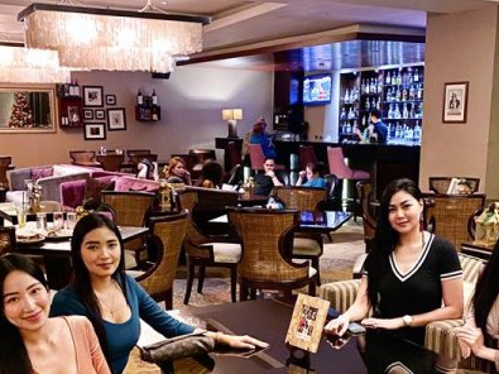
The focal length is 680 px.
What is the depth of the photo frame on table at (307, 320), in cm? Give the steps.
Edge pixels: (315, 296), (300, 350)
Real size ≈ 21.3 cm
Size in pixels = √((315 - 300)² + (350 - 296)²) = 56 px
Distance = focal length × real size / size in pixels = 680 × 21.3 / 56 = 258.6 cm
